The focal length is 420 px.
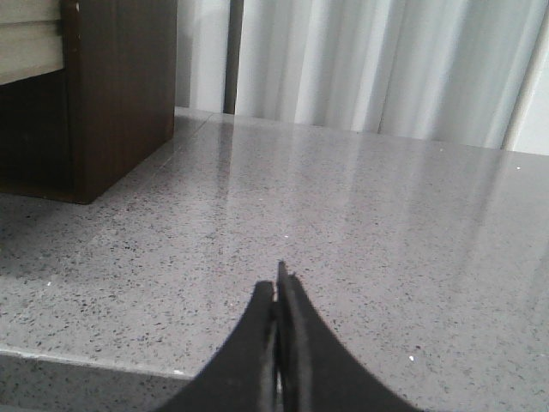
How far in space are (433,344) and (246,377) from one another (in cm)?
22.7

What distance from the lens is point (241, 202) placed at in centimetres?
42.2

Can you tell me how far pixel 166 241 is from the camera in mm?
335

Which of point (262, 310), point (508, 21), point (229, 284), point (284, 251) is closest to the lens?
point (262, 310)

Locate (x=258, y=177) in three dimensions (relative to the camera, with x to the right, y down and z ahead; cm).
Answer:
(-1.6, -2.2, 49.5)

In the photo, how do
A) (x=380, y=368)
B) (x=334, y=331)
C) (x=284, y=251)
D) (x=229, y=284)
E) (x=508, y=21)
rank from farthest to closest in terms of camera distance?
(x=508, y=21) > (x=284, y=251) > (x=229, y=284) > (x=334, y=331) > (x=380, y=368)

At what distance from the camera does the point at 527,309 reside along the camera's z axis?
0.311m

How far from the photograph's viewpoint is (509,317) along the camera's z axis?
29.9cm

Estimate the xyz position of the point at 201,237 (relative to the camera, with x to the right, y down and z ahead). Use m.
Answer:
(-0.058, 0.034, 0.348)

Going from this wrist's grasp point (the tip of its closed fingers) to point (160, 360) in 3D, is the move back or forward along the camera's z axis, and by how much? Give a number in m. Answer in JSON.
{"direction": "forward", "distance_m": 0.107}

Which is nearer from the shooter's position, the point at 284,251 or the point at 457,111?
the point at 284,251

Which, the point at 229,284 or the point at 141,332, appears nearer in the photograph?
the point at 141,332

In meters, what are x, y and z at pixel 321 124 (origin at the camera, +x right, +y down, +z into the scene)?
(0.093, -0.134, 0.795)

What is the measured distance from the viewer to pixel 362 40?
727 millimetres

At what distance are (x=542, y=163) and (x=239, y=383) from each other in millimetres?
783

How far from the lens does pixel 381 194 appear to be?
1.612 feet

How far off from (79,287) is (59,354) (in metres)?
0.057

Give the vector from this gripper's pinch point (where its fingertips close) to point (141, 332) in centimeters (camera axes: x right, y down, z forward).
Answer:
(-7.7, 4.5, 12.4)

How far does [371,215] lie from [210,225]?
0.549 feet

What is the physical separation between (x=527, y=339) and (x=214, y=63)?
640 mm

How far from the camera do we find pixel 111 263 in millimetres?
299

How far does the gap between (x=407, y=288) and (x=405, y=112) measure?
21.12 inches

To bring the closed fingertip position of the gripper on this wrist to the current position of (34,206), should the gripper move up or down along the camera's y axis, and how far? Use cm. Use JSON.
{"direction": "up", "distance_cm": 2.3}

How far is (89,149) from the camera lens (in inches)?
14.29

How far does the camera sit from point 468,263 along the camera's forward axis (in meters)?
0.364

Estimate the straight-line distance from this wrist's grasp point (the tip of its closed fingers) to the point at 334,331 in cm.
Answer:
15.8

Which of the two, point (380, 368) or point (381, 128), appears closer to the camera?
point (380, 368)
